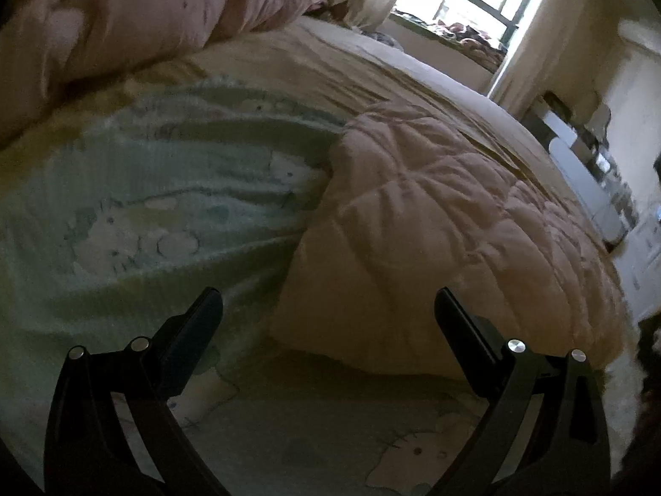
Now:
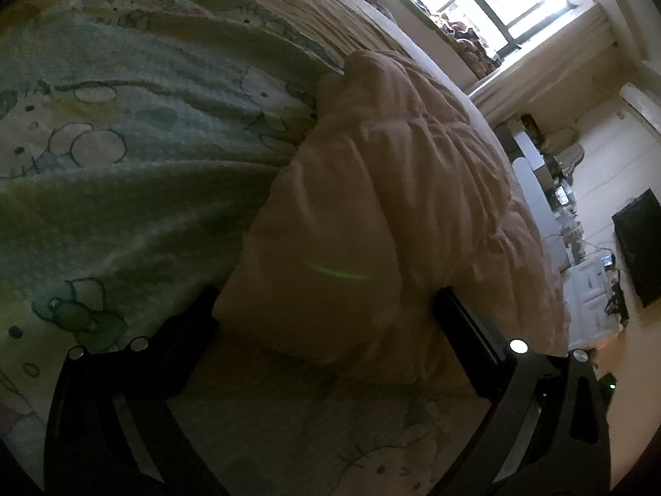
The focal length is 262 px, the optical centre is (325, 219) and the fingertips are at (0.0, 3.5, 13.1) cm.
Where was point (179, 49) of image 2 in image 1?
[212, 151]
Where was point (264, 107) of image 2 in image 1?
[292, 186]
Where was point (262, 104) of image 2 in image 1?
[290, 183]
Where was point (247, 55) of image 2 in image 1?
[268, 142]
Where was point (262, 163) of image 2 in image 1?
[297, 233]
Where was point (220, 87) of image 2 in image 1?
[254, 177]
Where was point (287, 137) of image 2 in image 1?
[312, 206]
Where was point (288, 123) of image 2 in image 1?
[312, 193]
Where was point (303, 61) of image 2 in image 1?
[313, 135]
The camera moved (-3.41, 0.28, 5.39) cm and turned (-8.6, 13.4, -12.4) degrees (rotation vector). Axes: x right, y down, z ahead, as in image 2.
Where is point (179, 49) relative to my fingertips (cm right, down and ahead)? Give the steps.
Match in image 1: (212, 151)
Lens distortion: too large to triangulate
Depth ≈ 16.4 cm
Right of the camera ≈ -12.6 cm
Down from the camera ≈ -14.6 cm
From the fingertips = (right, down, depth) - fingertips = (-12.6, -14.6, 16.4) - (0.0, 3.5, 13.1) = (-12.6, -18.1, 3.3) cm
Is that point where the fingertips would close? no
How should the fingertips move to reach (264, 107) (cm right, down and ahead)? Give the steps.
Match in image 1: (292, 186)
Lens distortion: too large to triangulate
Depth ≈ 19.3 cm
Right of the camera ≈ -4.9 cm
Down from the camera ≈ -8.9 cm
From the fingertips = (right, down, depth) - fingertips = (-4.9, -8.9, 19.3) - (0.0, 3.5, 13.1) = (-4.9, -12.4, 6.2) cm
Is that point where the fingertips would close? no
